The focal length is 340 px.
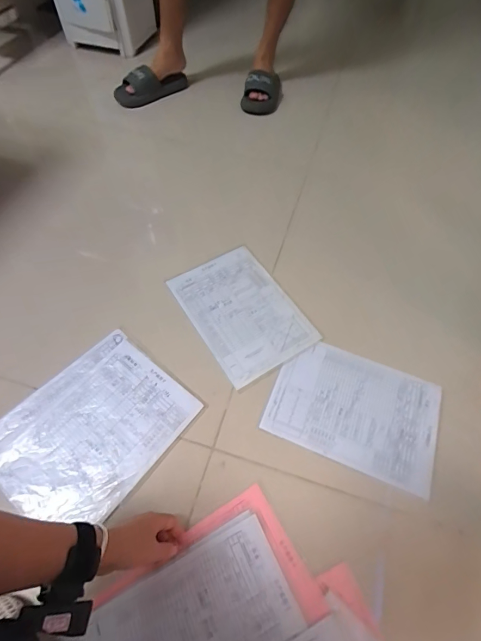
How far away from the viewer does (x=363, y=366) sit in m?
0.670

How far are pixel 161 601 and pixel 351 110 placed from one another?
1449mm

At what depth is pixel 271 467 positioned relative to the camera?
1.868 feet

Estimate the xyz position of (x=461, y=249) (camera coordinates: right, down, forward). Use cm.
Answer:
(72.3, -23.4, 110.8)

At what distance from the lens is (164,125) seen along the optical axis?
1245 mm

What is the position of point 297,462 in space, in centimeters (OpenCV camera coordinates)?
(9.6, 23.8, 57.2)

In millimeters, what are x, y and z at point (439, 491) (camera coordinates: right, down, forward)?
(324, 278, 555)

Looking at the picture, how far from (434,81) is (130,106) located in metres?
1.487

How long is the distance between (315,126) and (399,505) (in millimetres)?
1123

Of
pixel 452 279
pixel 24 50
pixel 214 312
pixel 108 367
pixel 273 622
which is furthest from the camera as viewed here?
pixel 24 50

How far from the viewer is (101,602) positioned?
0.470 meters

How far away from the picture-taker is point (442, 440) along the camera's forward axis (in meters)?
0.605

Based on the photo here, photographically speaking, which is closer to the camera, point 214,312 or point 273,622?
point 273,622

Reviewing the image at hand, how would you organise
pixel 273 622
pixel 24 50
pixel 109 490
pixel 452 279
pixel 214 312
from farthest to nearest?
pixel 24 50
pixel 452 279
pixel 214 312
pixel 109 490
pixel 273 622

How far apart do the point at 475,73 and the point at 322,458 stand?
2.020 metres

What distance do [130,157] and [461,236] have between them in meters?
1.292

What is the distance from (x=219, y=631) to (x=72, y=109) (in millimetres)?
1362

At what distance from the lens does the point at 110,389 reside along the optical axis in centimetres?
62.3

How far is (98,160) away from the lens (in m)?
1.410

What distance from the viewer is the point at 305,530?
523 mm

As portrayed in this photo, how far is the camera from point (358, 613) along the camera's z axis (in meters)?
0.474

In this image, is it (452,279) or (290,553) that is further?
(452,279)

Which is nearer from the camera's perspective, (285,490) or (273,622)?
(273,622)
